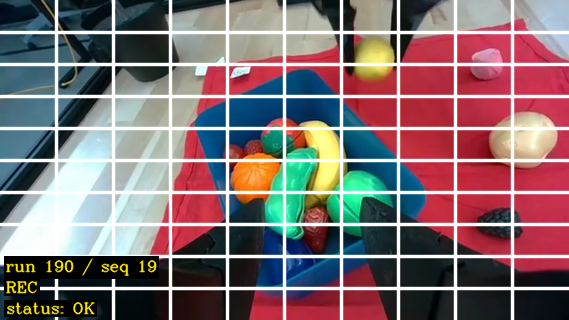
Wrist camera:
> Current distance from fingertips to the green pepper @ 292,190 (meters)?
0.110
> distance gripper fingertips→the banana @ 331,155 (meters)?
0.154
